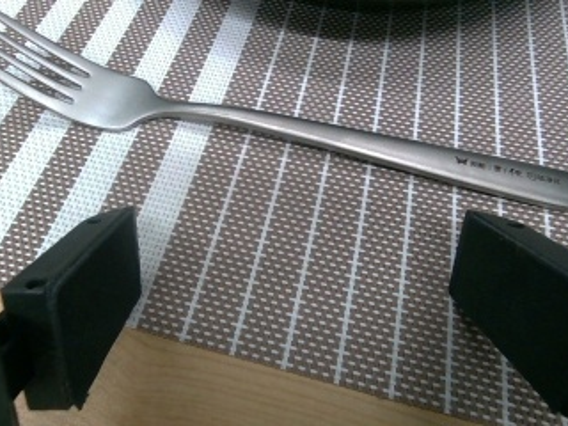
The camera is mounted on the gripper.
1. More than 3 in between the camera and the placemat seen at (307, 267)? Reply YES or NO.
YES.
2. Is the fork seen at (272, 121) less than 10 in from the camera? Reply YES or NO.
YES.
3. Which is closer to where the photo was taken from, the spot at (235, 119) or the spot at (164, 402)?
The spot at (164, 402).
